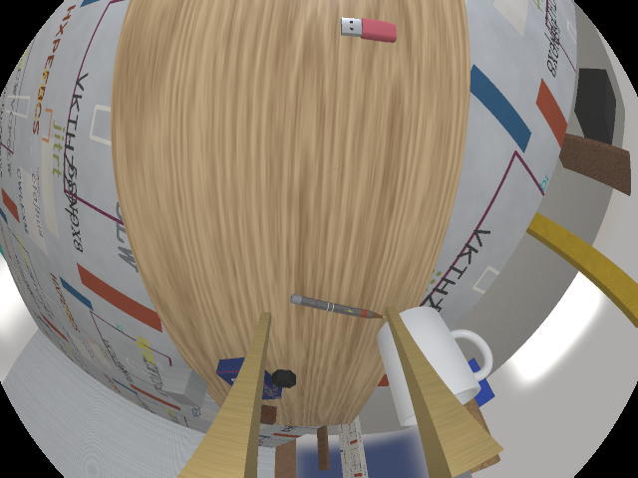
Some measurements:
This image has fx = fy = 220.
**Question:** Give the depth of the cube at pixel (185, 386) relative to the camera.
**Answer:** around 20.0 cm

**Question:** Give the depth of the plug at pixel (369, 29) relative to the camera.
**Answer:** around 8.1 cm

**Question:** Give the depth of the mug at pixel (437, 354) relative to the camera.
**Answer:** around 13.6 cm

